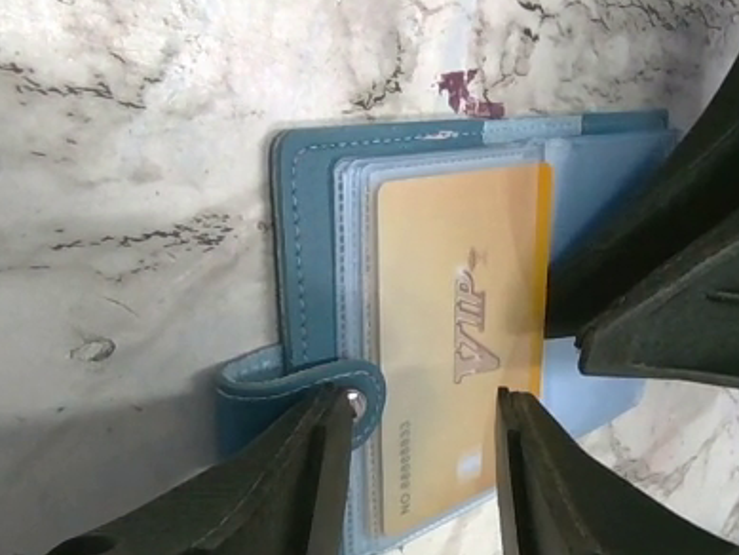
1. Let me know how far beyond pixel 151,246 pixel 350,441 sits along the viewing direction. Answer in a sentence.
The distance from the camera to pixel 350,441 exceeds that to pixel 151,246 by 0.9 inches.
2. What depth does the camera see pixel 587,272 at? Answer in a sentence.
Relative to the camera, pixel 587,272 sits at a depth of 7.8 inches.
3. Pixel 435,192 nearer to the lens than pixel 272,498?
no
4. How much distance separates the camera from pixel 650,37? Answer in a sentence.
The range from the camera to pixel 650,37 is 9.1 inches.
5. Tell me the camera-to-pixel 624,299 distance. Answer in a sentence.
The camera sees pixel 624,299 at a depth of 6.9 inches.
